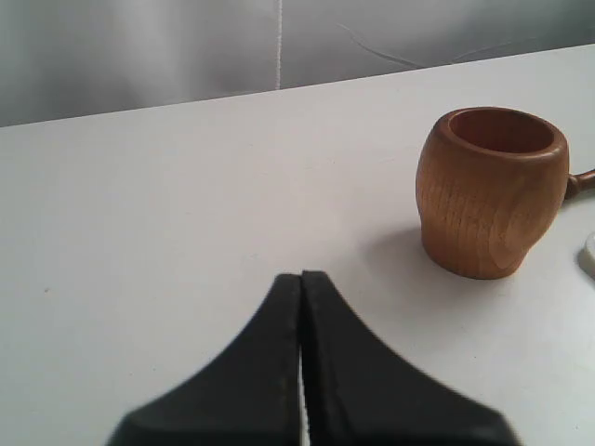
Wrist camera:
Prompt: Between point x=284, y=321 and point x=86, y=425, which is at greater depth? Use a full sentence.
Response: Between point x=284, y=321 and point x=86, y=425, the one lying at greater depth is point x=86, y=425.

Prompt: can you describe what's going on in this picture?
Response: a pale, mostly bare tabletop with a rounded brown cup-like pot standing on the right side. part of a dark brown stick-like thing shows behind it, and a bit of something whitish is cut off at the right edge. a dark, blurry pointed shape, probably the gripper, pokes up from the bottom.

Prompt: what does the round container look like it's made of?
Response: wood, by the look of it

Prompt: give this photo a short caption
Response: brown pot on a pale table

